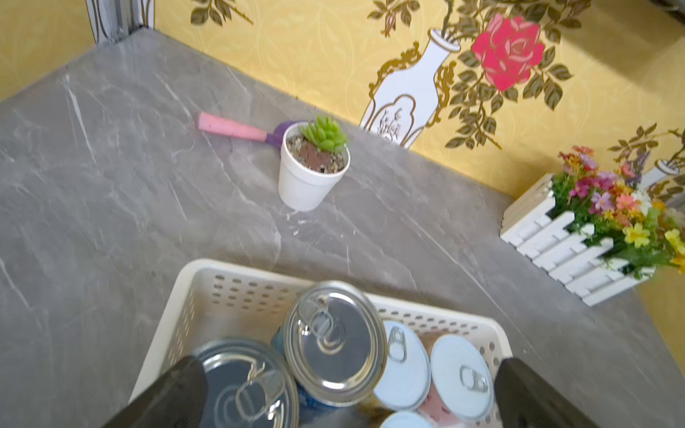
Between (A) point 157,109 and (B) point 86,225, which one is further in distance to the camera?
(A) point 157,109

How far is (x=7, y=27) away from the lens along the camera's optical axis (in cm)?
38.0

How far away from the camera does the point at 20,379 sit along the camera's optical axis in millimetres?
244

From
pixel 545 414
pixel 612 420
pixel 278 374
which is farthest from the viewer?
pixel 612 420

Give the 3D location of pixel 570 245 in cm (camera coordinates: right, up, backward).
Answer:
(40.0, -5.1, -53.6)

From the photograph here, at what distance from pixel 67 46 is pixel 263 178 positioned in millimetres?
373

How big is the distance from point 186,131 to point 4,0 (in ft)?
0.778

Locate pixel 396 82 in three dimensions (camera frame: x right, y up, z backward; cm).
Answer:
(10.5, 24.0, -58.1)

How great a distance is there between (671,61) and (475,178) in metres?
0.362

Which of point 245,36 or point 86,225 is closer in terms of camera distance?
point 86,225

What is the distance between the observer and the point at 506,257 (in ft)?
1.862

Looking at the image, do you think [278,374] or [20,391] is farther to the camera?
[20,391]

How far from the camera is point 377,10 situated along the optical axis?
50.1 centimetres

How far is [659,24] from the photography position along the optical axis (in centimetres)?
46.6

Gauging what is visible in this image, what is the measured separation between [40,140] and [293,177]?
0.961 ft

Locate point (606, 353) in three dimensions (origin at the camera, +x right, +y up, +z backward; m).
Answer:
(0.445, -0.219, -0.521)

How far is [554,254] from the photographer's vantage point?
56.2 cm

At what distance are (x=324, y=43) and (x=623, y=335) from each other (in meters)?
0.743

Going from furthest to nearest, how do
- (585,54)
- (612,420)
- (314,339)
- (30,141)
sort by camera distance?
(585,54) > (612,420) > (30,141) > (314,339)

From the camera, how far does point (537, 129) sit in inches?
24.13

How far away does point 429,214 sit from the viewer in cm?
55.3

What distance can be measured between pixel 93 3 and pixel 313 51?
1.191 feet

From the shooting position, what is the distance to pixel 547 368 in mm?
453
